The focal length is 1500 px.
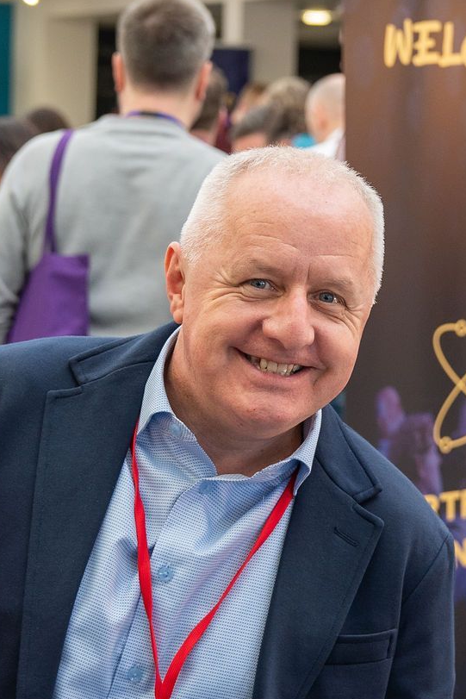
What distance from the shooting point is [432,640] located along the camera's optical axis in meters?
1.48

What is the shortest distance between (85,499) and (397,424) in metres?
1.11

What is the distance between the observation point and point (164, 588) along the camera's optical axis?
55.9 inches

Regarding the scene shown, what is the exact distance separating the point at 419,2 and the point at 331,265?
1.17m

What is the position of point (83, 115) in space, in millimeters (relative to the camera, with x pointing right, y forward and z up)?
(-1632, 16410, 2543)

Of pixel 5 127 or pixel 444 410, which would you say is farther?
pixel 5 127

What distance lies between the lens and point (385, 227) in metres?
2.45

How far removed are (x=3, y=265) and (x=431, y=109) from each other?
1.11 meters

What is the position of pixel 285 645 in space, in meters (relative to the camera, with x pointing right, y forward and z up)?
(0.05, 1.38, -0.27)

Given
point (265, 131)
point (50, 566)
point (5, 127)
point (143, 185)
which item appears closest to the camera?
point (50, 566)

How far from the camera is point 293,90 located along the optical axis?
19.9 feet

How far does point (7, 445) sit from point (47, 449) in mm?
38

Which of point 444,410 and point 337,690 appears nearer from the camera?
point 337,690

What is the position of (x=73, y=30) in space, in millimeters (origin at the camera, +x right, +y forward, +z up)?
(-1734, 16406, 3468)

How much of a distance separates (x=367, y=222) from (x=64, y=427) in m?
0.35

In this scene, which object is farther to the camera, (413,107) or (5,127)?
(5,127)

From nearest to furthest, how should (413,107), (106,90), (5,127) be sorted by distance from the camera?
(413,107) < (5,127) < (106,90)

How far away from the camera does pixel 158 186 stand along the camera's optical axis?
121 inches

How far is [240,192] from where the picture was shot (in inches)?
54.1

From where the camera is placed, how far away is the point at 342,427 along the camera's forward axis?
153 centimetres

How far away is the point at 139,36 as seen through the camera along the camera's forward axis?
3.13 m

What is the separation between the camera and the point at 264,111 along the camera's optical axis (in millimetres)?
5905

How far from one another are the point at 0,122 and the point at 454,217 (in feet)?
9.21
